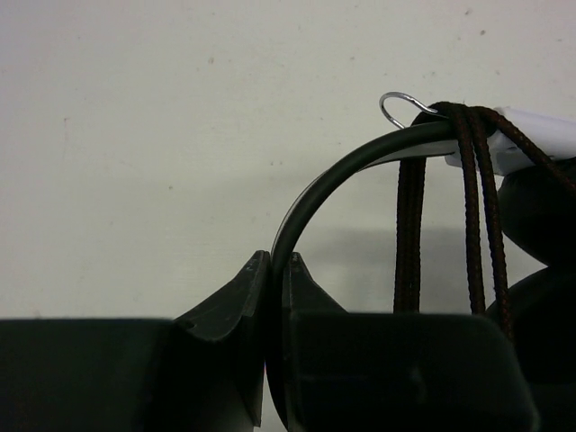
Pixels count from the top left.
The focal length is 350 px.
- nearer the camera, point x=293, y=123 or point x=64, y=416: Point x=64, y=416
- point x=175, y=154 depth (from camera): 30.2 cm
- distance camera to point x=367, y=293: 26.3 cm
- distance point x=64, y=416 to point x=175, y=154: 29.4 cm
